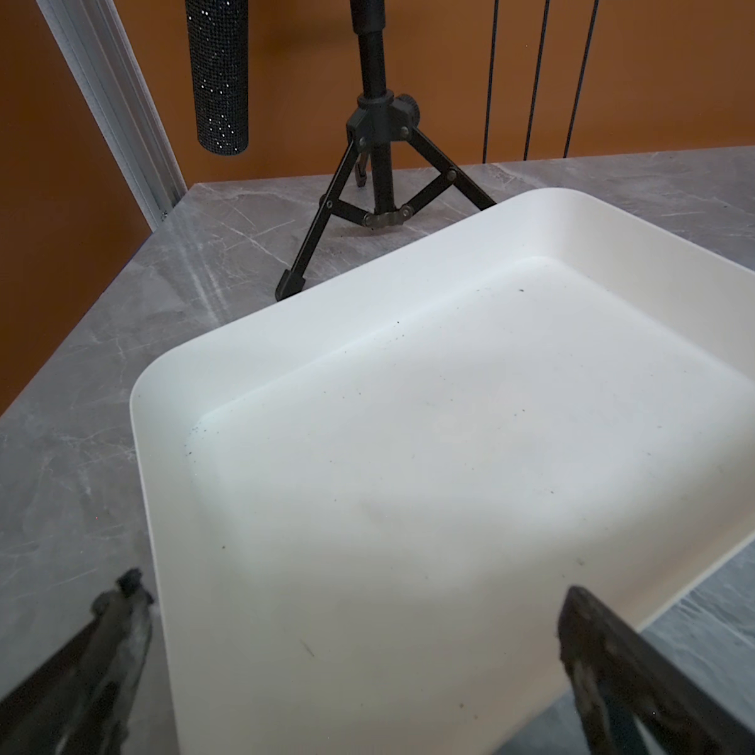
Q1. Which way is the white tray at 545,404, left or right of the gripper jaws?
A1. right

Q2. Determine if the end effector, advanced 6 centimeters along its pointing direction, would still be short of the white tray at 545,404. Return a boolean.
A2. true

